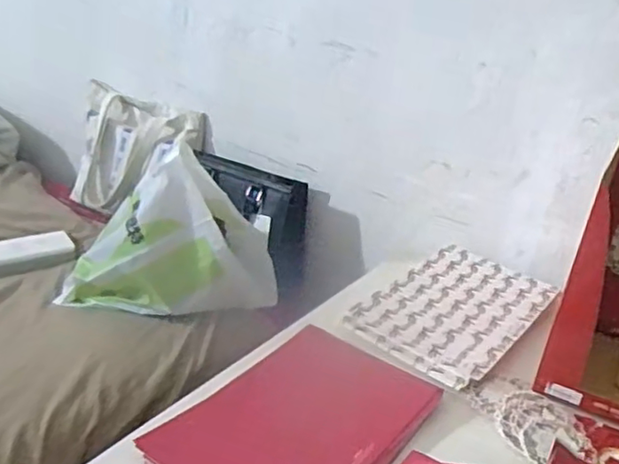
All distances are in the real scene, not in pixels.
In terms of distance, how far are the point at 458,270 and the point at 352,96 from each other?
32.7 centimetres

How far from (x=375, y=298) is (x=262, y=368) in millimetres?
194

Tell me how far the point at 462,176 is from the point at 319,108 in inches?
10.42

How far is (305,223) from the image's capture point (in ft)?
3.649

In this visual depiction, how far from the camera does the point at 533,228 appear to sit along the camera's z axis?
0.872 meters

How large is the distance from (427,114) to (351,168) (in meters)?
0.168

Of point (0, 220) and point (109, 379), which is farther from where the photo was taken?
point (0, 220)

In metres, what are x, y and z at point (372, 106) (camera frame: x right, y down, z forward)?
(0.097, -0.188, 0.966)

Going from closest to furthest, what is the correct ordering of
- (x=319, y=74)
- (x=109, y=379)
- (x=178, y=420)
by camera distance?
(x=178, y=420), (x=109, y=379), (x=319, y=74)

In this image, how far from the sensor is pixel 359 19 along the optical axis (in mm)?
936

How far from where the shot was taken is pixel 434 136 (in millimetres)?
920

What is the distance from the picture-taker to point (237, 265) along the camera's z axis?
0.906 metres

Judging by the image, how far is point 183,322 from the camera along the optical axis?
3.088 feet

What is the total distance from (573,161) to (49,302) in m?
0.801

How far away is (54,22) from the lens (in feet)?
4.086

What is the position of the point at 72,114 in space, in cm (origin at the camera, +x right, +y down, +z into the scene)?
(-52.7, -25.5, 139.2)

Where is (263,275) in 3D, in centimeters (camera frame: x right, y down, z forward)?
(-7.1, 7.2, 95.3)

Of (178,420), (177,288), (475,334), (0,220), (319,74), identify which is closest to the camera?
(178,420)

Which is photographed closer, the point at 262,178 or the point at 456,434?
the point at 456,434

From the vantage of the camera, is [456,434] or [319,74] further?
[319,74]

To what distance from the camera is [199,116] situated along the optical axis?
1205 mm

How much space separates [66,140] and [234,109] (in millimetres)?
520

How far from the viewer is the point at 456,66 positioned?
85.3cm
